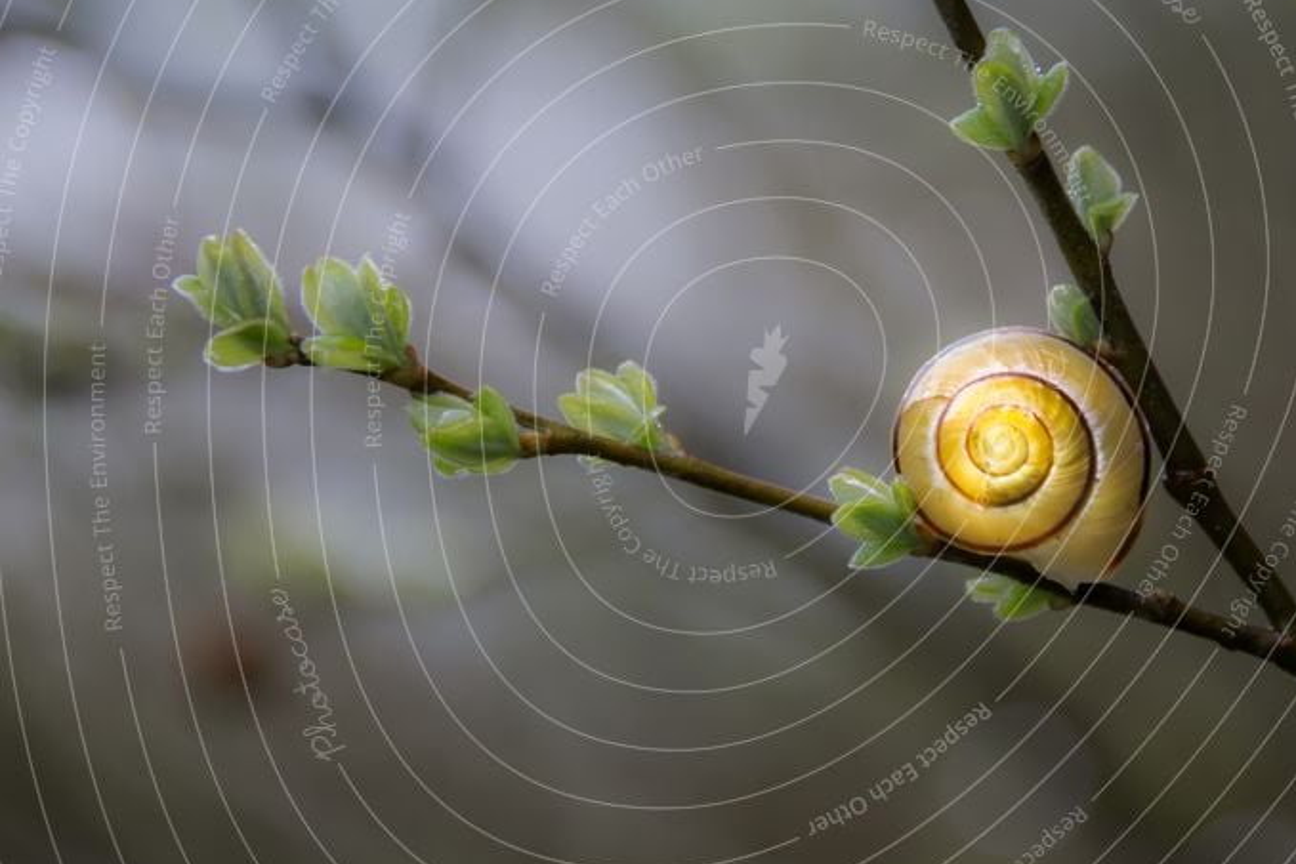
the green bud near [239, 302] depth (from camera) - 15.4 cm
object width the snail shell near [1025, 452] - 2.1 cm
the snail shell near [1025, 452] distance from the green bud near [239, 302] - 6.2 cm
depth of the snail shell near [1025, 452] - 15.6 cm
